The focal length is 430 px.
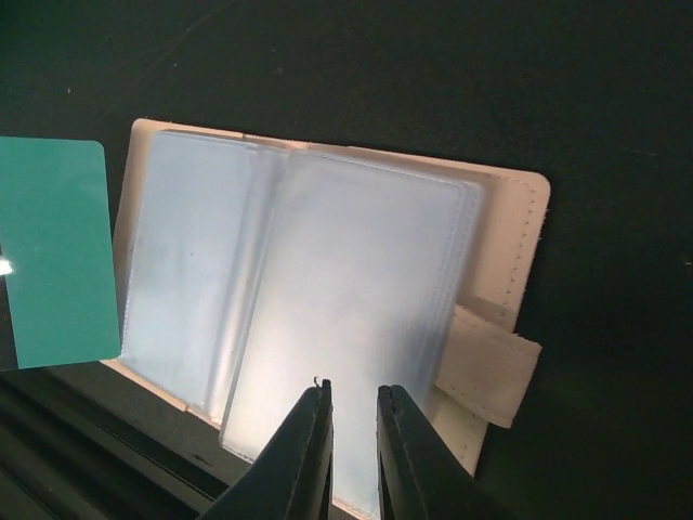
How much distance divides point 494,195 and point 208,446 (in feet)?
0.43

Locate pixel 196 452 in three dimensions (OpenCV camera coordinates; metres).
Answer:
(-0.055, 0.072, 0.158)

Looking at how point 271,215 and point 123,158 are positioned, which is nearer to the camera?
point 271,215

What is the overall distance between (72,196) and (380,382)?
13.1 centimetres

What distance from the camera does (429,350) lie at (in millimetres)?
109

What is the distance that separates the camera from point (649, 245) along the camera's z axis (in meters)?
0.10

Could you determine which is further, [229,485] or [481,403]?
[229,485]

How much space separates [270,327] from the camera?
13.5cm

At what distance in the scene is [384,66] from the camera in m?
0.13

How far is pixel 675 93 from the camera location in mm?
95

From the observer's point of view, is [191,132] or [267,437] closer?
[267,437]

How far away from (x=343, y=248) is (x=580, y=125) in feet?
0.23

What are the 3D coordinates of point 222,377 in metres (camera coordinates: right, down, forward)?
(-0.041, 0.040, 0.145)

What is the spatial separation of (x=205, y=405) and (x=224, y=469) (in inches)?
0.96

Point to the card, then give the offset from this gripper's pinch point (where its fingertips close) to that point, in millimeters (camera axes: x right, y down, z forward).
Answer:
(54,249), offset (-109, -38, 59)

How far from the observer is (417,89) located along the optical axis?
12.4cm

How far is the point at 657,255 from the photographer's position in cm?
9.5

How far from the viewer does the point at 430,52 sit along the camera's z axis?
123 mm
